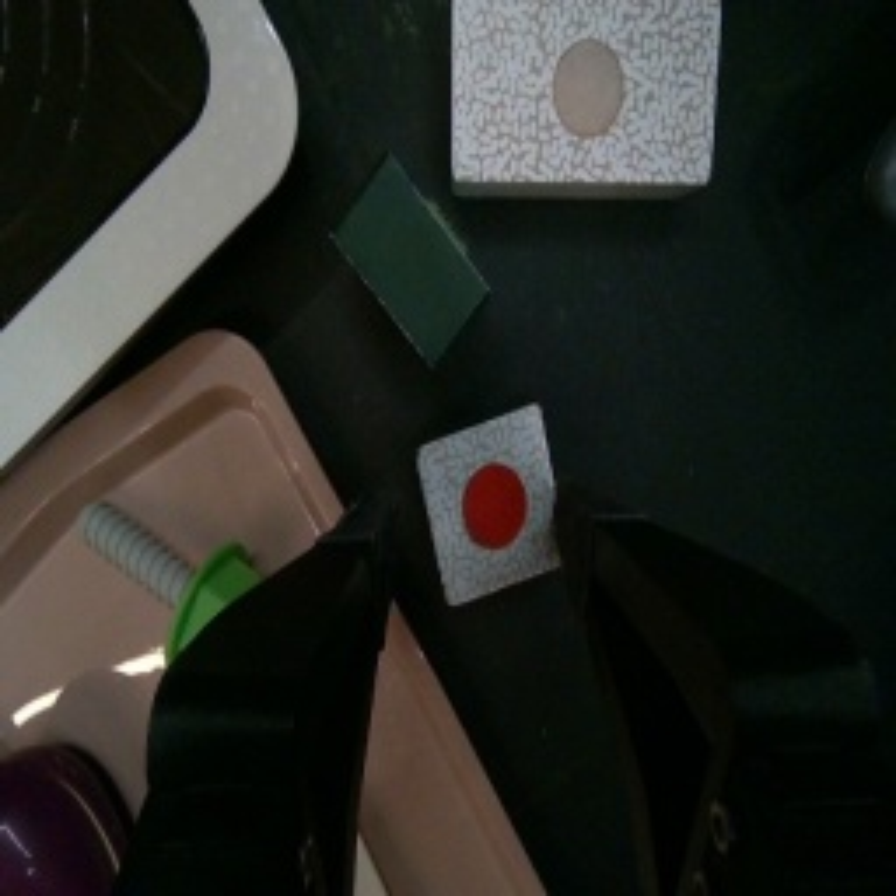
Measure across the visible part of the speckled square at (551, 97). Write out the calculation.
Real size ≈ 6.7 cm
Opposite edges: (453, 97), (715, 97)
Size in pixels = 715 − 453 = 262 px
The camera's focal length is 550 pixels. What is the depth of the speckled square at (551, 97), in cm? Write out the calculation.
Depth = focal length × real size / size in pixels = 550 × 6.7 / 262 = 14.1 cm
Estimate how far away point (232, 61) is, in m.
0.128
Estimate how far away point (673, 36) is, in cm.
13.7
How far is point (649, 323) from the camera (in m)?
0.165
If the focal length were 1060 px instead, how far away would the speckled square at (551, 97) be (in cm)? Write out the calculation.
Depth = focal length × real size / size in pixels = 1060 × 6.7 / 262 = 27.1 cm
